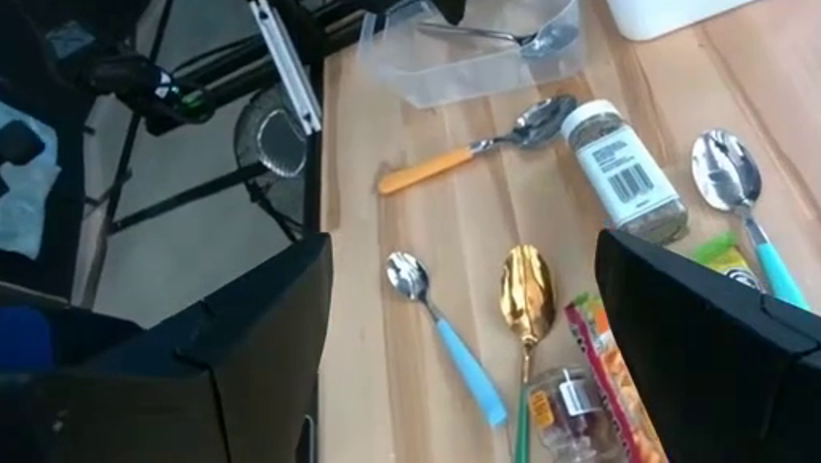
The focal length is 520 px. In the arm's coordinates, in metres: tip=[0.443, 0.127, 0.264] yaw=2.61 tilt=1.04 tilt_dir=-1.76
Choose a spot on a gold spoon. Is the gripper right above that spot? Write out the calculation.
Gold spoon: at (525, 285)
Going straight down, the gripper lands at: (672, 423)
Offset right in the picture: about -0.068 m
Offset up in the picture: about 0.086 m
Picture right, in the arm's axes = (cos(yaw), sin(yaw)) = (cos(2.61), sin(2.61)) = (-0.862, 0.507)
Picture up, in the arm's axes = (-sin(yaw), cos(yaw)) = (-0.507, -0.862)
Move = offset right * picture right + offset up * picture up = -0.068 * (-0.862, 0.507) + 0.086 * (-0.507, -0.862) = (0.015, -0.109) m
Goal = tip + move = (0.443, 0.127) + (0.015, -0.109) = (0.458, 0.018) m
Distance to move = sqrt(0.015^2 + (-0.109)^2) = 0.110 m
Lined up (within 0.02 m)? 0.110 >= 0.02, so no
